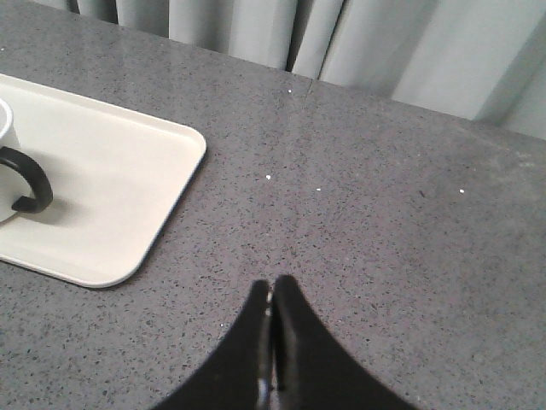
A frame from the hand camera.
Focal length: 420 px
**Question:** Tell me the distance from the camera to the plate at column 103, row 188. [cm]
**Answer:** 42.0 centimeters.

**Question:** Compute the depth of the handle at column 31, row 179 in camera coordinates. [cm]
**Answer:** 33.6 centimeters.

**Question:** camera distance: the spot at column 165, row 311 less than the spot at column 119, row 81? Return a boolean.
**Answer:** True

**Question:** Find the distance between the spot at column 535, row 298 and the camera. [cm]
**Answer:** 41.1 centimeters.

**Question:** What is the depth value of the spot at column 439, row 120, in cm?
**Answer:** 60.0 centimeters.

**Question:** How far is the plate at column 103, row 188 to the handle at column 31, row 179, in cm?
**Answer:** 8.7 centimeters.

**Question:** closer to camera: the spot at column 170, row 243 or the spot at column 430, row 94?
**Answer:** The spot at column 170, row 243.

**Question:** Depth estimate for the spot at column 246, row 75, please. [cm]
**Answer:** 60.7 centimeters.

